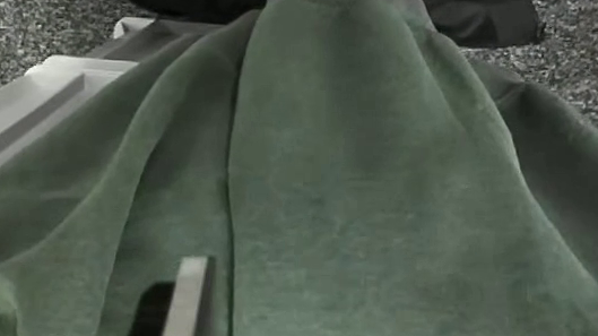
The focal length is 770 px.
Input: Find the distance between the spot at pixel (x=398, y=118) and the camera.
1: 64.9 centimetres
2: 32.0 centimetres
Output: 2
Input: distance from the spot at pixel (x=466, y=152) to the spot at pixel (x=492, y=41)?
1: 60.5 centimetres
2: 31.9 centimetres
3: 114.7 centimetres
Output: 1
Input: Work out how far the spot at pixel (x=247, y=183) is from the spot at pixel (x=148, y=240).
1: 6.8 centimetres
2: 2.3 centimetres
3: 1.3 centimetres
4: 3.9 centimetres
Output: 4
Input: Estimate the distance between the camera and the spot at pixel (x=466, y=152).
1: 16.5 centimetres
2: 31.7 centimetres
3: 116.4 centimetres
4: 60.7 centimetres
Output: 2
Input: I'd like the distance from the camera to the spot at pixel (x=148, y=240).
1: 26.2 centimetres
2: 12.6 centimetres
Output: 1
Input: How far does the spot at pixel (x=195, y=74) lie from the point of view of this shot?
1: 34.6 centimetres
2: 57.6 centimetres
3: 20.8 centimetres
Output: 1
